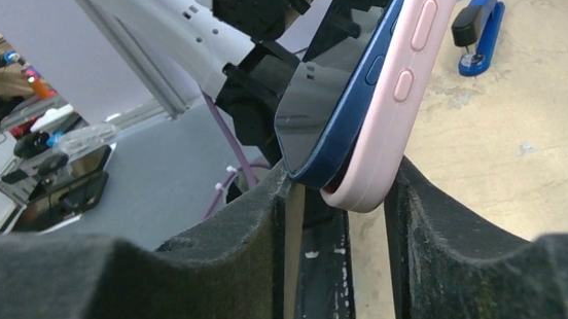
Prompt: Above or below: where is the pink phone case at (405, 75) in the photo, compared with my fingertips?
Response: Above

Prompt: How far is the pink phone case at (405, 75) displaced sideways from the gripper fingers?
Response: Right 1.4cm

